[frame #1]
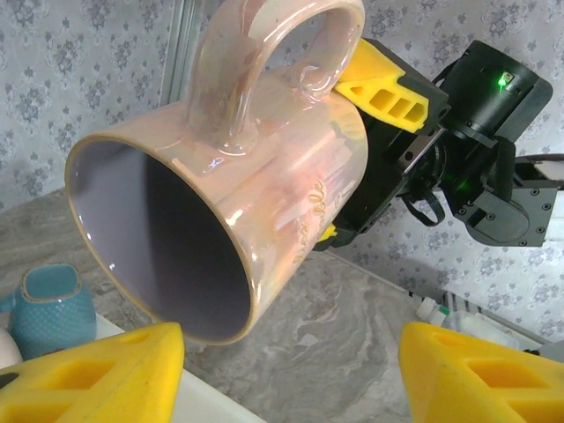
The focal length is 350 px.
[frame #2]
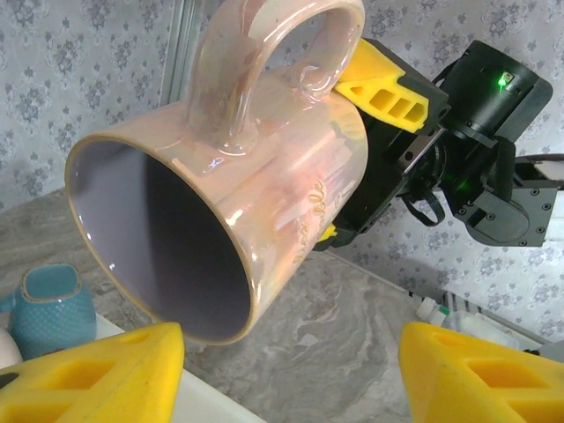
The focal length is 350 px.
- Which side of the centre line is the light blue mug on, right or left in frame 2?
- Left
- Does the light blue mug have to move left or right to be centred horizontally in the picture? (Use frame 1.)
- Right
